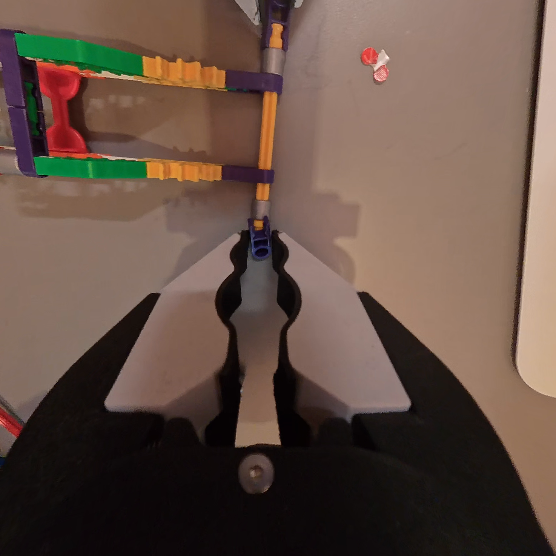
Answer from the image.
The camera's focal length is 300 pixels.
Any idea how far the surface at (x=352, y=211) is from the surface at (x=366, y=142) (metres)? Just the number.
0.032
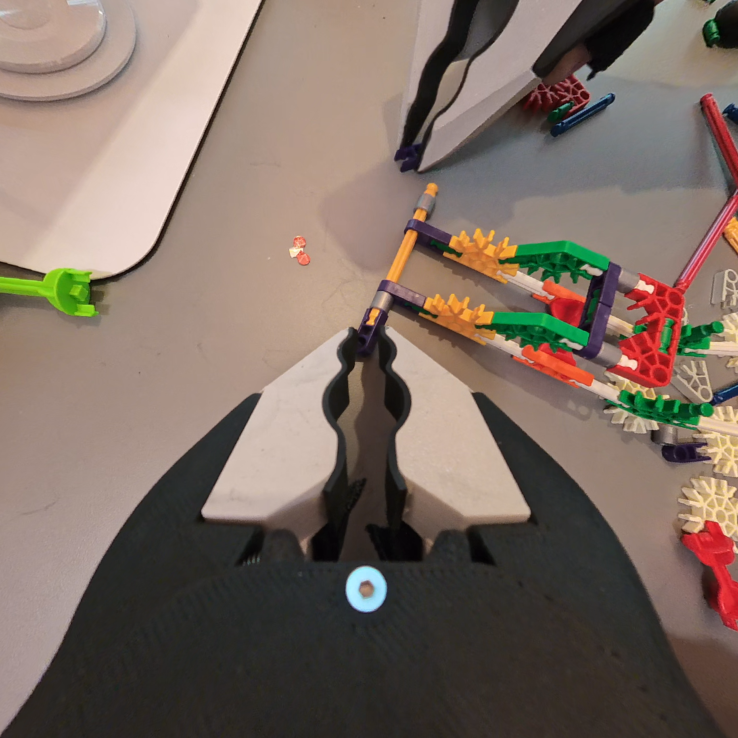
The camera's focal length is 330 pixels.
Any idea how far the surface at (x=308, y=49) is from the surface at (x=582, y=218) (metres)? Just the number.
0.187
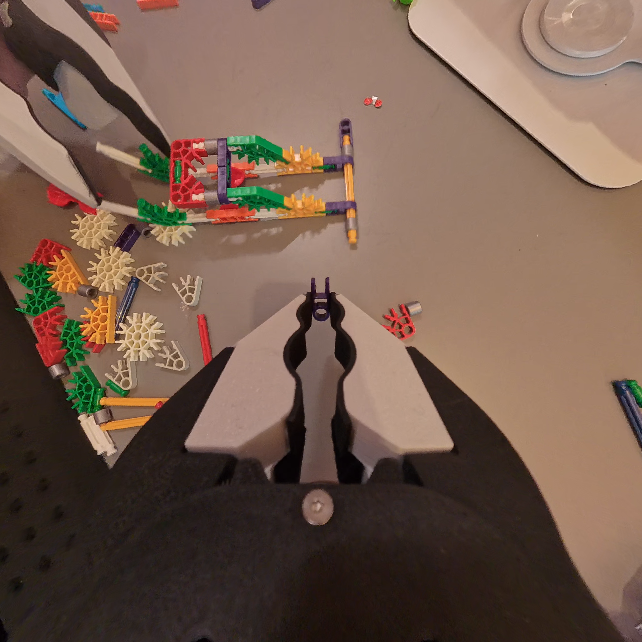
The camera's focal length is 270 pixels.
Any idea how far the surface at (x=495, y=26) is from the surface at (x=317, y=170) (metres)? Just the number.
0.180
